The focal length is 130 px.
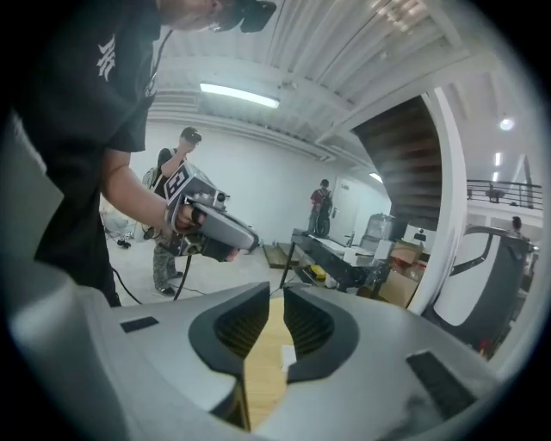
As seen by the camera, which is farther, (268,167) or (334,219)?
(334,219)

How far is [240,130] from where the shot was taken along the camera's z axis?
8.215ft

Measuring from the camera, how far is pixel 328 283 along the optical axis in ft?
4.136

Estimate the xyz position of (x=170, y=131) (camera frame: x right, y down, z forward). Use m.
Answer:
(-2.551, -2.113, 2.315)

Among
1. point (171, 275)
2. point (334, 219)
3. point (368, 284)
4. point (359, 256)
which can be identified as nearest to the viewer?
point (368, 284)

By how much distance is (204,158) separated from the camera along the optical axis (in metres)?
2.627

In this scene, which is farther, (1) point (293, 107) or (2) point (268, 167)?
(2) point (268, 167)

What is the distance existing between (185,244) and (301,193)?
125.81 inches

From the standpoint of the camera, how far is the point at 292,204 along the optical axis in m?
3.187

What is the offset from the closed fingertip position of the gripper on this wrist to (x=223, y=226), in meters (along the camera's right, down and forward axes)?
(-0.059, -0.042, 0.055)

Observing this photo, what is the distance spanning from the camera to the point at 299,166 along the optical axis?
121.67 inches

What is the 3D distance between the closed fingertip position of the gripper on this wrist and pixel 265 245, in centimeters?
308.9

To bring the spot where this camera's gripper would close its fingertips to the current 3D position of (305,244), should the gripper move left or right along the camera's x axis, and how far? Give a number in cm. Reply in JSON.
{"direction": "right", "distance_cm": 31.2}

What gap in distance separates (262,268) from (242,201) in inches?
61.09

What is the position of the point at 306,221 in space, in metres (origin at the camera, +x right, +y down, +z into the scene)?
(0.805, 0.096, 3.321)

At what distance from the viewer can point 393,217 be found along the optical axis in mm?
1645

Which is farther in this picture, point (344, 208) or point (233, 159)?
point (344, 208)

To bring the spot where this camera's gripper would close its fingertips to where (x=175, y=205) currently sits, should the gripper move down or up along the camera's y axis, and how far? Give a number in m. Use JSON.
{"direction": "up", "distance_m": 0.072}

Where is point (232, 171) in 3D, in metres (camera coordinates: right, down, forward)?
(-0.953, -1.051, 2.804)

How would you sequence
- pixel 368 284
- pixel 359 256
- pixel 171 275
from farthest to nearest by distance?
pixel 171 275 > pixel 359 256 > pixel 368 284

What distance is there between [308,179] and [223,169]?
2070 mm

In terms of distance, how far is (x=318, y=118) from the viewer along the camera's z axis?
202.9 cm

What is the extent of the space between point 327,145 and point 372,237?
6.654 feet

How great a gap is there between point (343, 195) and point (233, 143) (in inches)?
124.97

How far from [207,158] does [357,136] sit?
3086mm

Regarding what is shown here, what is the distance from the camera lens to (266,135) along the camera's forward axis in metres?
2.552

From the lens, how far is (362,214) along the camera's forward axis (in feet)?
12.088
